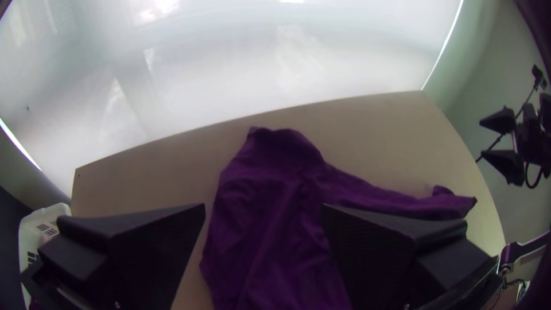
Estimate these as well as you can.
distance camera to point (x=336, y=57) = 0.513 meters
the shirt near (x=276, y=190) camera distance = 0.315 meters
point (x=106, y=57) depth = 0.298 meters
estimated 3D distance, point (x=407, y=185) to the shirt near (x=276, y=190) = 0.300 meters
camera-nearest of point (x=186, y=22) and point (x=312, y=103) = point (x=186, y=22)
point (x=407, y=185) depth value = 0.349 meters
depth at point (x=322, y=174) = 0.340 meters
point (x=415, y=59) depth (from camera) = 0.594 meters
